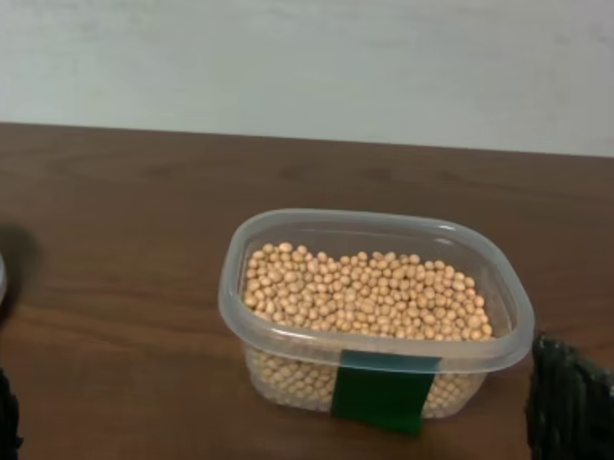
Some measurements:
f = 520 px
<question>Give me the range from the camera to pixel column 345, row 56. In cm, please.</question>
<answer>57.0cm</answer>
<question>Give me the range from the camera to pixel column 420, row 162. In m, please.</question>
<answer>0.589m</answer>
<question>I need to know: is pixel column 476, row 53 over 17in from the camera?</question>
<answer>yes</answer>
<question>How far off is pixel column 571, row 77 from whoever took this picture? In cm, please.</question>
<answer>59.4cm</answer>
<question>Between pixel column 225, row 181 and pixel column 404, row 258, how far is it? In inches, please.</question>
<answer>9.3in</answer>
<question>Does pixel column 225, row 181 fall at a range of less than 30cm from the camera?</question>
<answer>no</answer>
